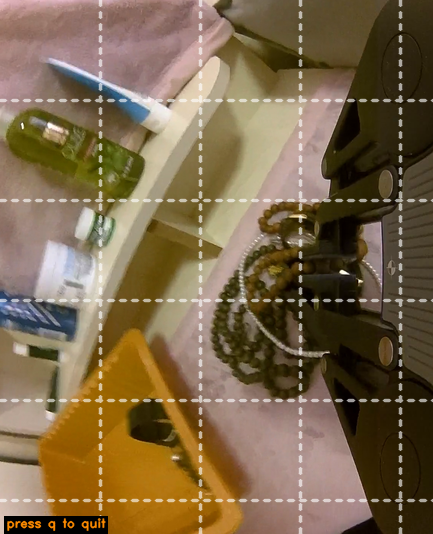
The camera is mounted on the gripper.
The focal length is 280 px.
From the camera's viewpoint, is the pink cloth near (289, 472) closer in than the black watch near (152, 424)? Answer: Yep.
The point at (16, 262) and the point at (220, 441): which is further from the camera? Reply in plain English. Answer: Out of the point at (16, 262) and the point at (220, 441), the one further from the camera is the point at (16, 262).
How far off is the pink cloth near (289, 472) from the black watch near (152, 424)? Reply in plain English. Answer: The distance from the black watch near (152, 424) to the pink cloth near (289, 472) is 142 mm.
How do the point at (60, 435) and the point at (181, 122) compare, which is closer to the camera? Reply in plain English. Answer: Looking at the point at (60, 435) and the point at (181, 122), the camera sits closer to the point at (181, 122).
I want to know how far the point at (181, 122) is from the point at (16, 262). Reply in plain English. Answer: The point at (181, 122) and the point at (16, 262) are 229 mm apart.
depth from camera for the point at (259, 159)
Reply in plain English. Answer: Measured from the camera, the point at (259, 159) is 287 mm away.
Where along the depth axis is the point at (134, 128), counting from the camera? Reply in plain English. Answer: From the viewpoint of this photo, the point at (134, 128) is 258 mm away.
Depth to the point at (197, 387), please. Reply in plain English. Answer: The estimated depth of the point at (197, 387) from the camera is 259 mm.
